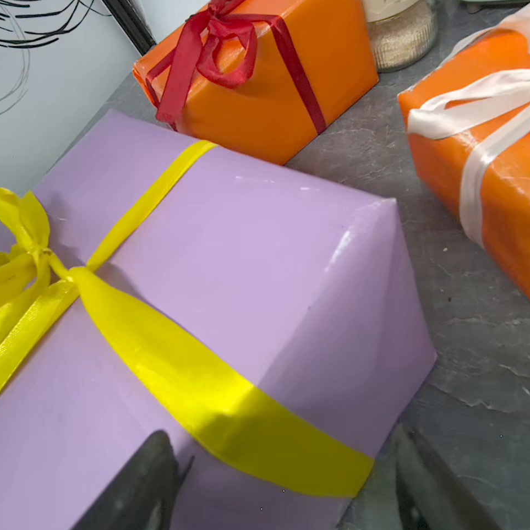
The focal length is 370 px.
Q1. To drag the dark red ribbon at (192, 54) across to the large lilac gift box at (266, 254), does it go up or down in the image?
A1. down

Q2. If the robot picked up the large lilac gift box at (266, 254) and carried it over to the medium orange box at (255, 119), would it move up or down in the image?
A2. up

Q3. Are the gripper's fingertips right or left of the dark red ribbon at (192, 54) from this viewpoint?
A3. right

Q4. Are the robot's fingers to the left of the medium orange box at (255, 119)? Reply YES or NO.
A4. NO

